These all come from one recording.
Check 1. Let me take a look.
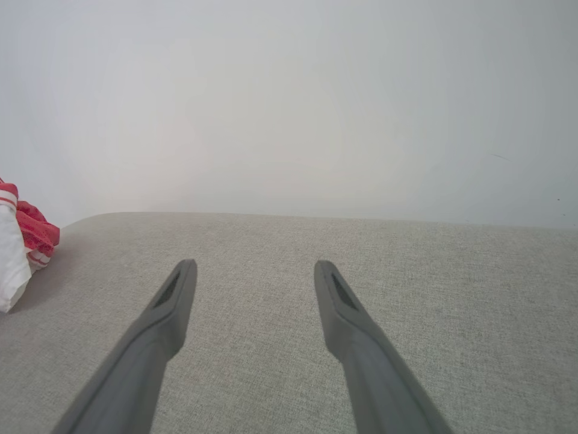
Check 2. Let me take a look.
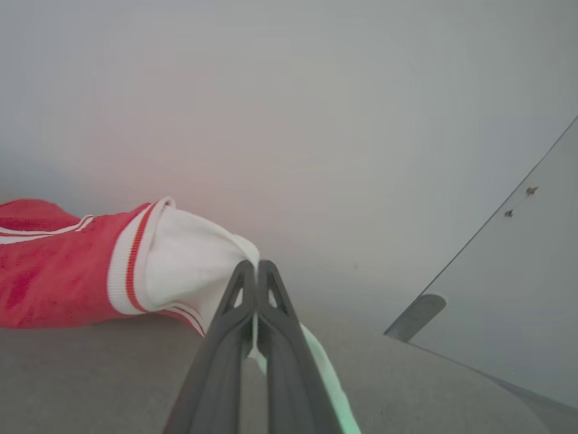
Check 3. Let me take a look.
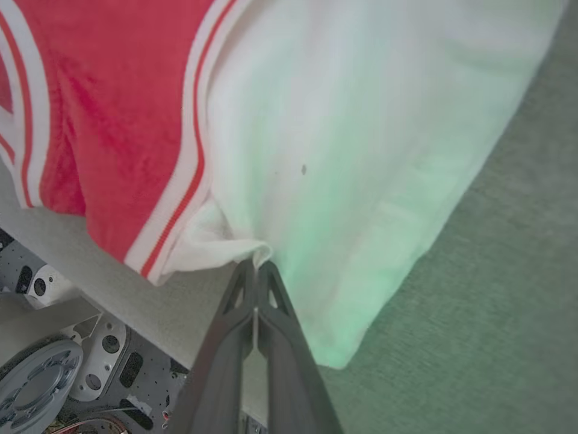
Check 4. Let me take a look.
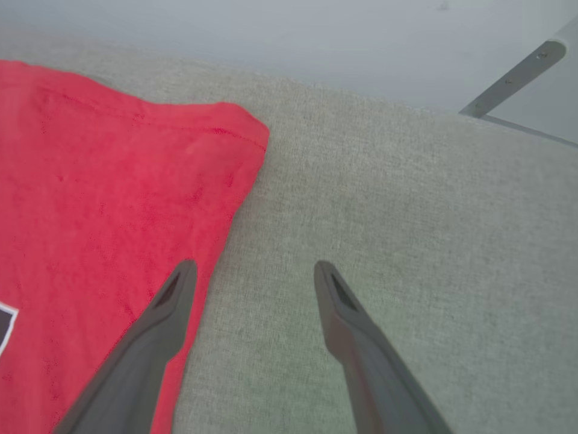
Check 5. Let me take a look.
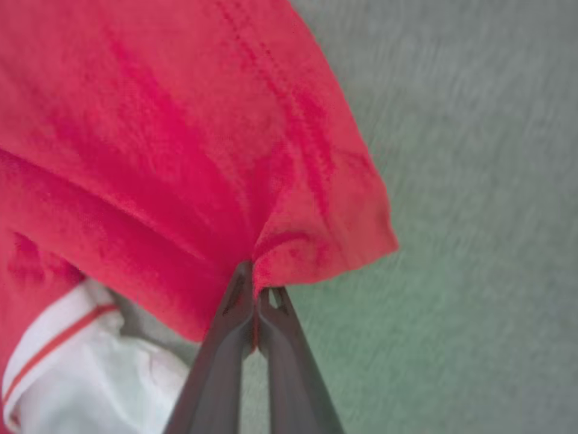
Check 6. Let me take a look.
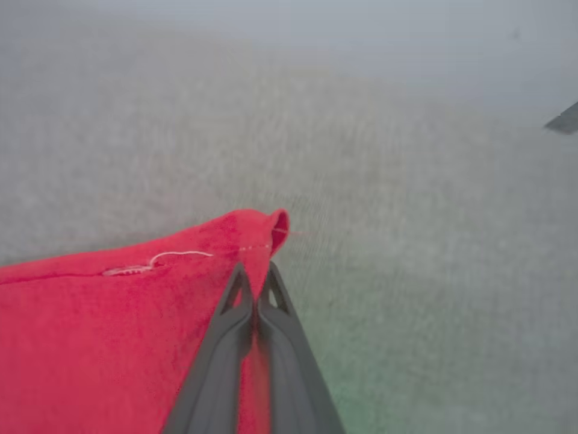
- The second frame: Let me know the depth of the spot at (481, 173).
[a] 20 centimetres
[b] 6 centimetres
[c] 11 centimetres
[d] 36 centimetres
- [d] 36 centimetres
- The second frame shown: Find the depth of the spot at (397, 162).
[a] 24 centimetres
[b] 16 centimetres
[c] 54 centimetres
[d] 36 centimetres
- [d] 36 centimetres
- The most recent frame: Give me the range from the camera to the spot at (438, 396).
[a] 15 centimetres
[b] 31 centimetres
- [a] 15 centimetres
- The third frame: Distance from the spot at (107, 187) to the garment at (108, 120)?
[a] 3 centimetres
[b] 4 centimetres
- [a] 3 centimetres
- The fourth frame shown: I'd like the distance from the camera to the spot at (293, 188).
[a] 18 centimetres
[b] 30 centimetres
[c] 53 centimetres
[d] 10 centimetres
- [a] 18 centimetres
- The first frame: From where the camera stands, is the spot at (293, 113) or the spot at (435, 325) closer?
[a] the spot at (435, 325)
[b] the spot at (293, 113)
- [a] the spot at (435, 325)
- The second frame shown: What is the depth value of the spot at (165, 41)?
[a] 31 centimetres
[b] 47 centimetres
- [a] 31 centimetres
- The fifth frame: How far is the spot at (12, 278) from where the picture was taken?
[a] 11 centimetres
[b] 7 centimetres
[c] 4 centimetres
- [a] 11 centimetres
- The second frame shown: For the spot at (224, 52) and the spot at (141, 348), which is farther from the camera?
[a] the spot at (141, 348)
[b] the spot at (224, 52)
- [b] the spot at (224, 52)
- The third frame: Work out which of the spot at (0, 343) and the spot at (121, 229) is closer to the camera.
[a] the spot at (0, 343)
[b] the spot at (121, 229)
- [b] the spot at (121, 229)
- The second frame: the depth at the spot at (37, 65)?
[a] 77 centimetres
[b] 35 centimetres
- [b] 35 centimetres
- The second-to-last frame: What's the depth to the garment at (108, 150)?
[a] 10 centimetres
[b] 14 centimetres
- [a] 10 centimetres
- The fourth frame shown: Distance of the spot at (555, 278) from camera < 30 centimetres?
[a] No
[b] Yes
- [b] Yes
